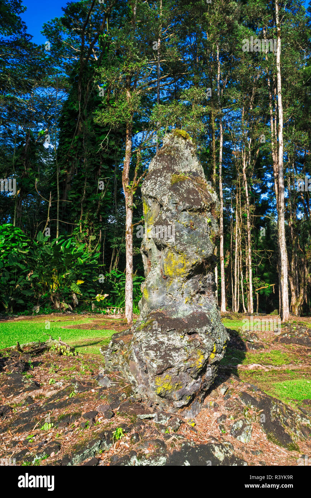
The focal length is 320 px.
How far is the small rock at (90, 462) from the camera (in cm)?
295.5
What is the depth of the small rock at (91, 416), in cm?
354.7
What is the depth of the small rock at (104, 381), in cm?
432.4
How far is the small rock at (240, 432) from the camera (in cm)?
356.4
